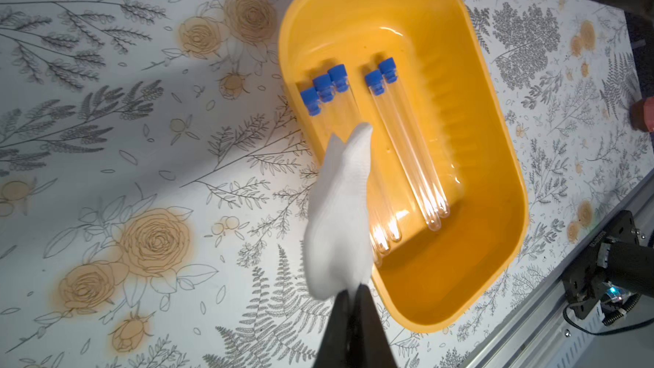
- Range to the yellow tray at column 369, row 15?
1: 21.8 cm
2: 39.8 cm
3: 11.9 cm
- 1: 21.8 cm
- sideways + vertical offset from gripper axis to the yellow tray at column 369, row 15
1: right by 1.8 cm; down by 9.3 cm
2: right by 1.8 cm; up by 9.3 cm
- 2: right by 1.8 cm; up by 9.3 cm
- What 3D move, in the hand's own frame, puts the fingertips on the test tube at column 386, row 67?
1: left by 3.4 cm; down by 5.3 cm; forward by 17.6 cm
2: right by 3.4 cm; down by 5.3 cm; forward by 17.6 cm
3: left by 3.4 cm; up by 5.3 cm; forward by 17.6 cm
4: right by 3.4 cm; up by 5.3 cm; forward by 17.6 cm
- 4: right by 3.4 cm; up by 5.3 cm; forward by 17.6 cm
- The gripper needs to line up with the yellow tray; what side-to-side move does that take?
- Right by 1.8 cm.
